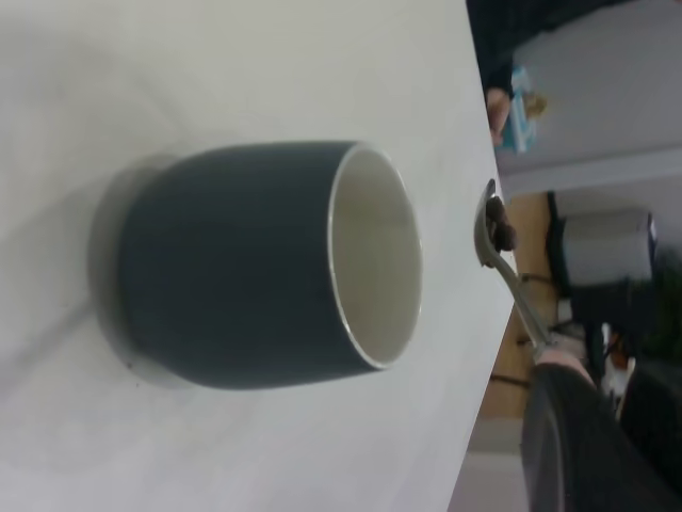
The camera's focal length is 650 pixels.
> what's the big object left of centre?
It's a dark blue-grey cup with a white inside.
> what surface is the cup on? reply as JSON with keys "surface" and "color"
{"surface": "smooth tabletop", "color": "white"}
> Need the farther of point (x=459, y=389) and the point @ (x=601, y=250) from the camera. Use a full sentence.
Looking at point (x=459, y=389) and the point @ (x=601, y=250), the one further back is the point @ (x=601, y=250).
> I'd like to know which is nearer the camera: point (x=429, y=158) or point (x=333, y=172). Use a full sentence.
Of the two, point (x=429, y=158) and point (x=333, y=172), the one nearest the camera is point (x=333, y=172).
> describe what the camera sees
A dark cup is on a white surface, with a metal spoon holding small dark brown pieces beside it and a blurry room behind, all seen sideways.
